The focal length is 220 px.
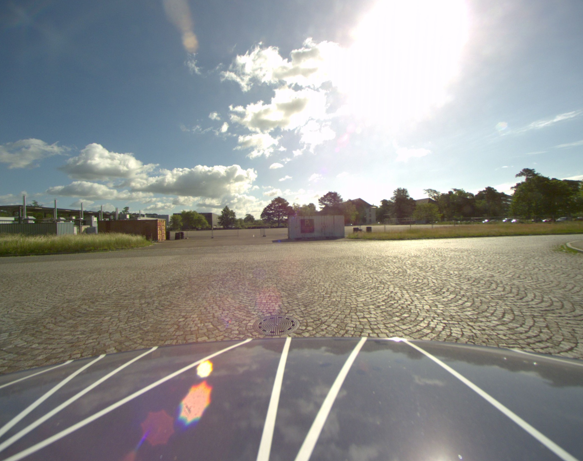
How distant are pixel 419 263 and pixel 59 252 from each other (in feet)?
79.3

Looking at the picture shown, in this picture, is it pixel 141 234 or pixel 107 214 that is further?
pixel 107 214

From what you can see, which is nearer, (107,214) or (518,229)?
(518,229)

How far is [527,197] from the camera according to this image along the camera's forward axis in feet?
183

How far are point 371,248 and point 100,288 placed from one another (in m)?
13.8

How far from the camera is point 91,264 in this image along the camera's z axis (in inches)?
425

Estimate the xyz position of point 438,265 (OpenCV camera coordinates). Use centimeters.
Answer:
(564, 133, 862)

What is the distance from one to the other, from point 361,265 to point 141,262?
10.4m

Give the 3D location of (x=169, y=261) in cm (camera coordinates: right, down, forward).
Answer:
(-608, 153, 1113)

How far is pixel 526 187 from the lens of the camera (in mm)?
54564

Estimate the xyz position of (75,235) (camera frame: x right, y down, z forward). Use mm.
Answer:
(-20572, 468, 21018)

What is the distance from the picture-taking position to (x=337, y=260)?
10.3 metres

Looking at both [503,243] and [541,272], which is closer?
[541,272]

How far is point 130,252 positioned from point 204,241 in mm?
8872

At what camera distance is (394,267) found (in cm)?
840

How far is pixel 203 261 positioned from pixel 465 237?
80.4 ft

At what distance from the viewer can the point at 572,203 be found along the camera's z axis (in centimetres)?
4578

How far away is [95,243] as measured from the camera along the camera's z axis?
17.9 meters

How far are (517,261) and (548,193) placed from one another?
6582 cm

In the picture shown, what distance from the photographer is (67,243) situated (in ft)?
58.0

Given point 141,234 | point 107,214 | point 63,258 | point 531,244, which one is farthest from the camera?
point 107,214

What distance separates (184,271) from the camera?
8549mm

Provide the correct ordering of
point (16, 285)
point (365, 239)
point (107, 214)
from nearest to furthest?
point (16, 285) < point (365, 239) < point (107, 214)
